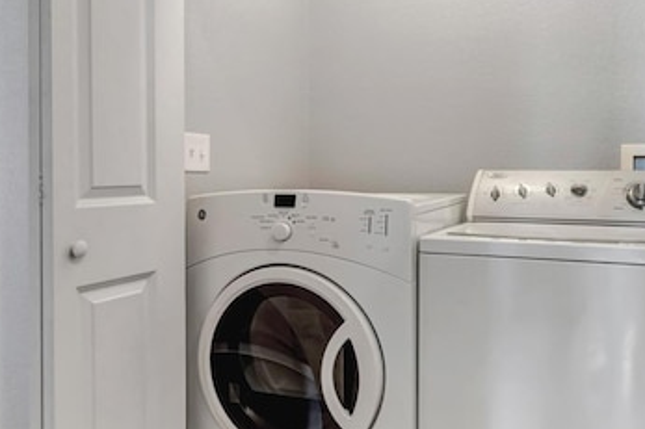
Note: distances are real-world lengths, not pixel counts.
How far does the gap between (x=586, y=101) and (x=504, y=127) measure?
308mm

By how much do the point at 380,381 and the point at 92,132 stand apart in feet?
2.90

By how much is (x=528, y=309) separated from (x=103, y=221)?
0.98 m

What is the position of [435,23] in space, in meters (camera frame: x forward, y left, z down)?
(2.15, -0.45, -0.76)

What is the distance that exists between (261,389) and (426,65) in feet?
4.40

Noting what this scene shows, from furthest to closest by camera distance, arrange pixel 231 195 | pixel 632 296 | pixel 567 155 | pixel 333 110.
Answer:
pixel 333 110 → pixel 567 155 → pixel 231 195 → pixel 632 296

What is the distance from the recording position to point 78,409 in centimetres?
132

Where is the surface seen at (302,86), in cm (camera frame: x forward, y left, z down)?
(243, 8, -56)

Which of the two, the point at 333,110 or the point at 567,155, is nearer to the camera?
the point at 567,155

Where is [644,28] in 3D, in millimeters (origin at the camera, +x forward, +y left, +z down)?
(1759, -1102, -637)

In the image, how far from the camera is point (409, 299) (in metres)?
1.40

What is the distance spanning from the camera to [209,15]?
1.92m

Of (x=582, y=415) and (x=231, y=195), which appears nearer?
(x=582, y=415)

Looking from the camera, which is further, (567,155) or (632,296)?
(567,155)

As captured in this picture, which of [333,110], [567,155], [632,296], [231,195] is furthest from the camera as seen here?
[333,110]

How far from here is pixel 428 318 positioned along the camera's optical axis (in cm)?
138

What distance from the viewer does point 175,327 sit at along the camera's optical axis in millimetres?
1602

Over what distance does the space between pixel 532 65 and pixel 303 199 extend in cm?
107

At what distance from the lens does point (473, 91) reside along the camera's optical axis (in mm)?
2096

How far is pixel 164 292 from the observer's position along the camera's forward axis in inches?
61.1

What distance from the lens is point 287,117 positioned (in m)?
2.34

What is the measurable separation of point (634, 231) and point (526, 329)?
1.76 ft

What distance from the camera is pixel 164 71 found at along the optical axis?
148 centimetres
